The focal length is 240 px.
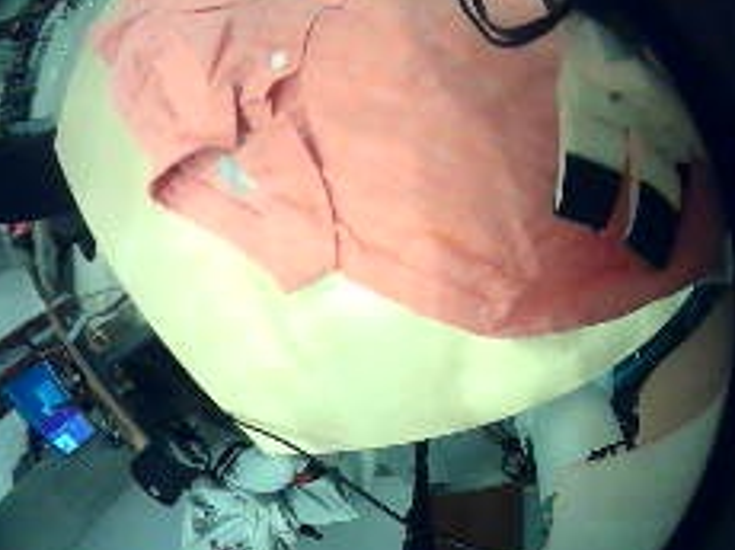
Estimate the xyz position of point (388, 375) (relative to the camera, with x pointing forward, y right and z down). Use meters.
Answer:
(0.201, 0.021, 0.087)

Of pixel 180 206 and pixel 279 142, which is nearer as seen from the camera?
pixel 279 142

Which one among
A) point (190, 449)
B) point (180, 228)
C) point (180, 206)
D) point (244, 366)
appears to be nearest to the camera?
point (180, 206)

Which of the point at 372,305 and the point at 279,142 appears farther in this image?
the point at 372,305

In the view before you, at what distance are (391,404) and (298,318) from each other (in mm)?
122

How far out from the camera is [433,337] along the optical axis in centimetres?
18.0

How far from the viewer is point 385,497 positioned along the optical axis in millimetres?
1140

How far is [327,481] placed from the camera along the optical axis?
76.3 centimetres

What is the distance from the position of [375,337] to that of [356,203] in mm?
104

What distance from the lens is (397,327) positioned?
18.3 centimetres

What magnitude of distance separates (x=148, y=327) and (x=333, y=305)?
1139 millimetres

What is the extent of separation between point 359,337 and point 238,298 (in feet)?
0.40

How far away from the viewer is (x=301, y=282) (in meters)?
0.17

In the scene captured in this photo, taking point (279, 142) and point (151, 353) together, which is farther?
point (151, 353)

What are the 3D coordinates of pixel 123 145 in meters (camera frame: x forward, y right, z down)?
(0.164, -0.263, -0.167)

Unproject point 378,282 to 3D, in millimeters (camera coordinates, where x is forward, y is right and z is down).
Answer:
(162, 8, 5)

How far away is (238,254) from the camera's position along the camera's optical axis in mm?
187

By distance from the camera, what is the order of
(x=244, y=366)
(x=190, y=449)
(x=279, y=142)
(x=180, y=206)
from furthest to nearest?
1. (x=190, y=449)
2. (x=244, y=366)
3. (x=180, y=206)
4. (x=279, y=142)

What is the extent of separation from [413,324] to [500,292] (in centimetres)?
6.5

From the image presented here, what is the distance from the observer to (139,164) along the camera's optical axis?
171 mm

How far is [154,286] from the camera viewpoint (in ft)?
0.75

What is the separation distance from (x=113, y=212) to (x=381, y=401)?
0.41 m

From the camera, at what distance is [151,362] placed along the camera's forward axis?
1312mm
